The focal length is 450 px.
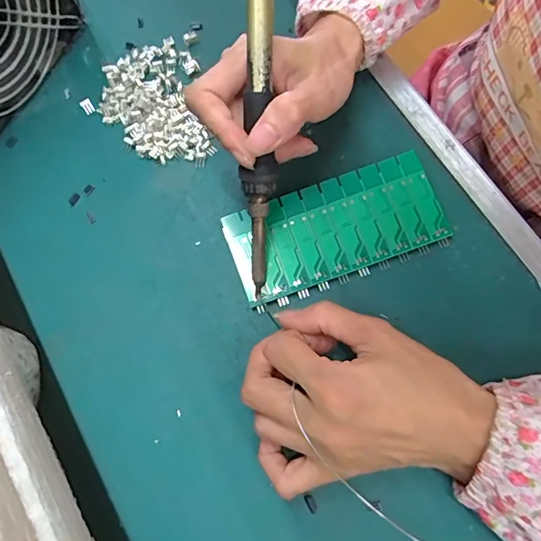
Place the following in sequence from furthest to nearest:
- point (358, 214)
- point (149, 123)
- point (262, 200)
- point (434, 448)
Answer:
point (149, 123), point (358, 214), point (262, 200), point (434, 448)

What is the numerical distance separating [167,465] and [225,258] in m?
0.13

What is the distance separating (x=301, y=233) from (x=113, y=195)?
13.9 centimetres

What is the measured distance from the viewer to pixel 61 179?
1.088ft

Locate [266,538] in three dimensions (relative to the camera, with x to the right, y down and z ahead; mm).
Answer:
(-2, 149, 251)

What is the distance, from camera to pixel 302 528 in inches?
9.95

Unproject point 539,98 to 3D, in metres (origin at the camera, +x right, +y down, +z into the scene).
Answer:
(0.162, -0.103, 0.274)

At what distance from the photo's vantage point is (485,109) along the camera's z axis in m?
0.34

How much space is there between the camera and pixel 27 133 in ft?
1.14

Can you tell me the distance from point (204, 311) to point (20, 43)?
0.768ft

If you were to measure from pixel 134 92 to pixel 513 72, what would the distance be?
26.4 cm

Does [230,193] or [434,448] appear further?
[230,193]

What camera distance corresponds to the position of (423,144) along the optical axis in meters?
0.32

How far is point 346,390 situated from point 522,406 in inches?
3.37

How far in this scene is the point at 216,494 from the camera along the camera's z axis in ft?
0.85

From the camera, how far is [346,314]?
0.811 ft

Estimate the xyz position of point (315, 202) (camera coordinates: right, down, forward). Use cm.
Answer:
(3.0, -4.5, 30.2)

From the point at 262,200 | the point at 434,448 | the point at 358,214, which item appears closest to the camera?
the point at 434,448

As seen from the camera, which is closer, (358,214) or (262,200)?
(262,200)

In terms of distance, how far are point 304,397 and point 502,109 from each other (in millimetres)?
251

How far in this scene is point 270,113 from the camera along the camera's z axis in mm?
234

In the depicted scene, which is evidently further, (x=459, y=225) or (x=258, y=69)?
(x=459, y=225)

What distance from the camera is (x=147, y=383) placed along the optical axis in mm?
281
